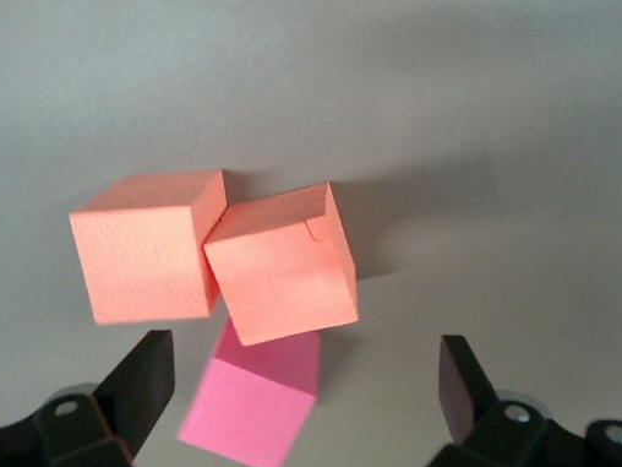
For the pinkish-red block at column 255, row 398 to get to the orange block at column 141, row 233, it must be dragged across the image to the left.
Vertical direction of the orange block at column 141, row 233 from the pinkish-red block at column 255, row 398 in the frame: up
